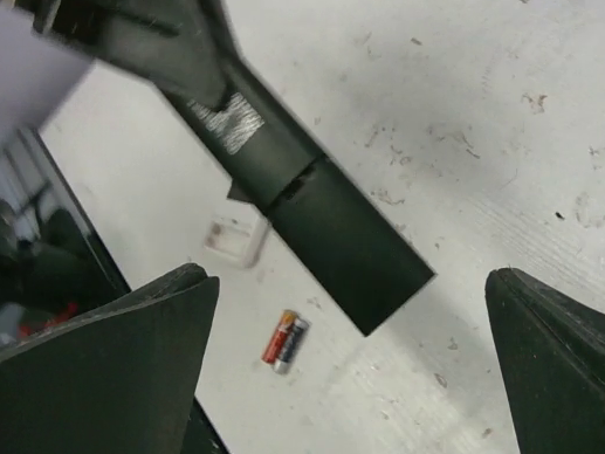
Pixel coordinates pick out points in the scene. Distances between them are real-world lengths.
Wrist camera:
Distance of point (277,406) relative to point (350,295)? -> Close to 8.6 inches.
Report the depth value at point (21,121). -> It's about 28.6 inches away.
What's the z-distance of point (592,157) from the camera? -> Depth: 12.6 inches.
